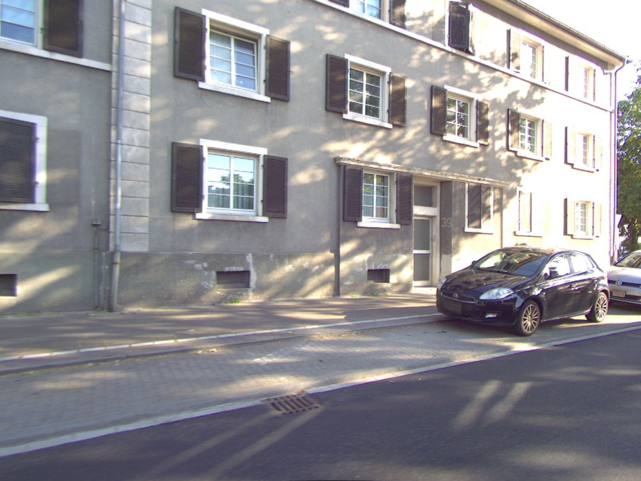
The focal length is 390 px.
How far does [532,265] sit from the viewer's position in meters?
9.10

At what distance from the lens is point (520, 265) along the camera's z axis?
8.56 meters

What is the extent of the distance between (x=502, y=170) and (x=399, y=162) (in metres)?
4.98

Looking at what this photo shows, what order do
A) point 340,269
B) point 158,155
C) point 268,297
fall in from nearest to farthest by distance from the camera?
point 158,155 → point 268,297 → point 340,269

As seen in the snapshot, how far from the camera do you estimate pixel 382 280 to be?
1119cm

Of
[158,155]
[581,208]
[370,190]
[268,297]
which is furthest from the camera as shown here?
[581,208]

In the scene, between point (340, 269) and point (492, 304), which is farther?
point (340, 269)

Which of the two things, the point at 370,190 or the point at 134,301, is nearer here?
the point at 134,301

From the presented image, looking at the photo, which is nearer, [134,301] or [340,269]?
[134,301]

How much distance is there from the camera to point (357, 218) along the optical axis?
1073 centimetres

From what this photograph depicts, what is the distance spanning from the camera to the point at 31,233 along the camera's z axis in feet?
24.9

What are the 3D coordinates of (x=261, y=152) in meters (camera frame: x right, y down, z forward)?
(-1.41, -2.04, 9.57)

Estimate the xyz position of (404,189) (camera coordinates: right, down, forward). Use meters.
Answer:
(2.46, -1.44, 11.53)

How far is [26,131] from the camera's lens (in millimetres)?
7489

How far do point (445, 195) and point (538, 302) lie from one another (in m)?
6.24

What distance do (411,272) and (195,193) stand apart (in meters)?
7.15

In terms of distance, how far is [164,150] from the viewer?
857cm

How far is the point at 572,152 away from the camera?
53.4ft

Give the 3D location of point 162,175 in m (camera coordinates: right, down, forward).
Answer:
(-3.35, -1.33, 8.56)

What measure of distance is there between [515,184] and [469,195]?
9.01 ft

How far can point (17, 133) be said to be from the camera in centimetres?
744

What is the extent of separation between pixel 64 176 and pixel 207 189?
2815mm

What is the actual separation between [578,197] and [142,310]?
57.1 feet
